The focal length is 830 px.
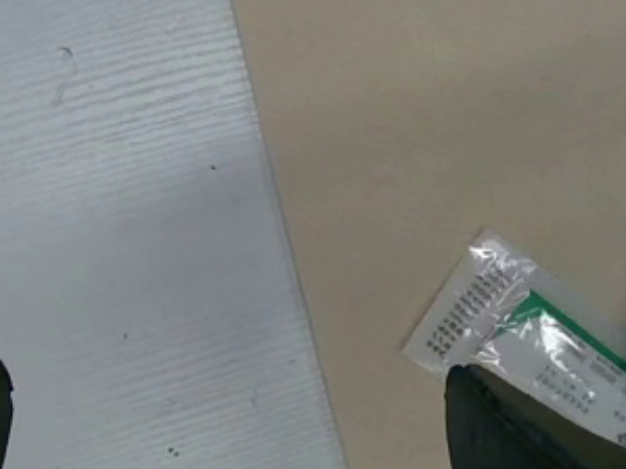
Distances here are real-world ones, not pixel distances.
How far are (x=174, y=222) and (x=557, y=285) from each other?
153mm

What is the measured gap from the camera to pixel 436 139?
0.32m

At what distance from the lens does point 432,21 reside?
0.32 meters

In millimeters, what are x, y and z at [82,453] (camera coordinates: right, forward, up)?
(-93, 323, -88)

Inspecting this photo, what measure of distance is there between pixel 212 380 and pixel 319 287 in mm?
56

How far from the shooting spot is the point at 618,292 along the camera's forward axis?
337 mm

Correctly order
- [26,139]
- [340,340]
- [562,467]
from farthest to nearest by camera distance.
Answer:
[340,340]
[26,139]
[562,467]

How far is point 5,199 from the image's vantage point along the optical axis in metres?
0.31

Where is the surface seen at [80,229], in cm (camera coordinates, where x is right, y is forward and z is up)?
(-9.0, 31.4, 0.2)

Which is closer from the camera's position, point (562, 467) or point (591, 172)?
point (562, 467)

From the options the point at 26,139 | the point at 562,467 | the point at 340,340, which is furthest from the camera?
the point at 340,340

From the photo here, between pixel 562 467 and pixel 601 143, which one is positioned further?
pixel 601 143

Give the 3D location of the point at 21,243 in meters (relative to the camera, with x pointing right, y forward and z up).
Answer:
(-0.113, 0.312, -0.004)

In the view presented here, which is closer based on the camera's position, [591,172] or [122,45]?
[122,45]

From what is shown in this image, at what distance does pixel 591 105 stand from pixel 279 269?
0.14 m

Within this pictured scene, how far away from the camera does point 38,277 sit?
314mm

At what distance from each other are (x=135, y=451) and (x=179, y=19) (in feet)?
0.56

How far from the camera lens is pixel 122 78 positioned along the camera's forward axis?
309mm

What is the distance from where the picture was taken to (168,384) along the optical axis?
1.062 feet

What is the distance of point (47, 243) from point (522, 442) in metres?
0.24

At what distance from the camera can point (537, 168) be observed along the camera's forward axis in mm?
329

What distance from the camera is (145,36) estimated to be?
309mm

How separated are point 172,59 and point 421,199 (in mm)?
109
